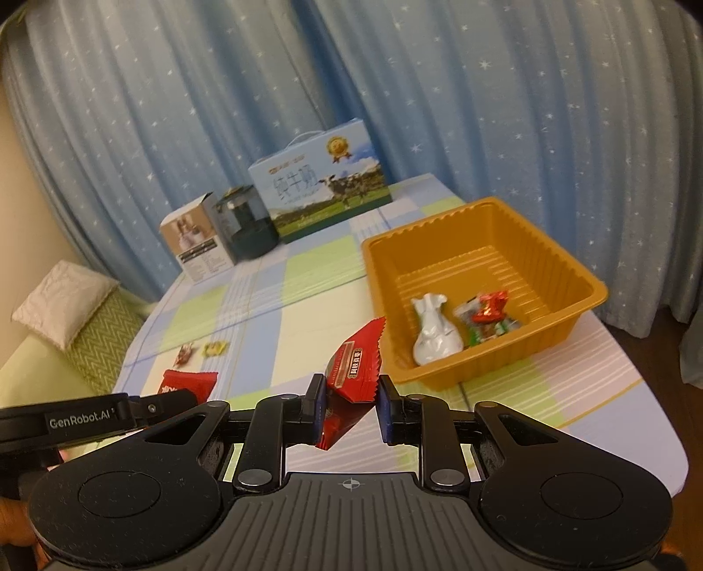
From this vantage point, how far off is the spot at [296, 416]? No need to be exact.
About 9 cm.
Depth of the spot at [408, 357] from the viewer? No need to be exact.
About 32 cm.
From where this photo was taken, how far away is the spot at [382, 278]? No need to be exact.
About 42 cm.
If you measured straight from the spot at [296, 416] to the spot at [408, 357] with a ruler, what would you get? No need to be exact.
About 24 cm.
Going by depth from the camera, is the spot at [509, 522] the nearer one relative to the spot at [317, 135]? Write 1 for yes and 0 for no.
1
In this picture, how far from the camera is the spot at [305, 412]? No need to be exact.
About 9 cm.
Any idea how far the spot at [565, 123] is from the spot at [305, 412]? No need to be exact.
About 103 cm.
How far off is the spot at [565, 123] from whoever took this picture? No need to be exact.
About 69 cm.
